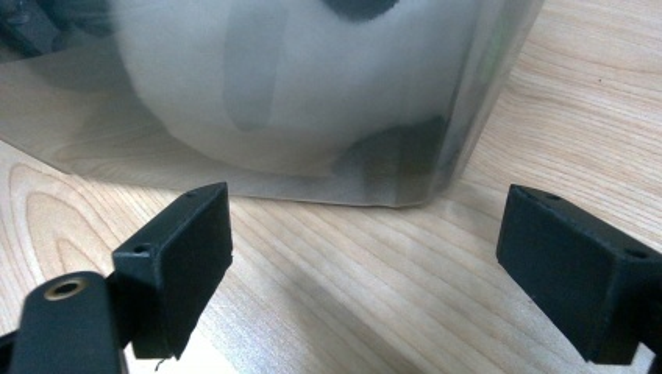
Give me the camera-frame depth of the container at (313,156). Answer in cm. 9.2 centimeters.
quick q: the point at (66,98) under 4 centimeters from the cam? No.
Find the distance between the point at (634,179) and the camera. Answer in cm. 11.9 centimeters.
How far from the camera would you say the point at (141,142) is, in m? 0.105 meters.
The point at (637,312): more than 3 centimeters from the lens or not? Yes.
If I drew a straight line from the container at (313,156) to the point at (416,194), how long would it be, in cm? 4.4 centimeters.
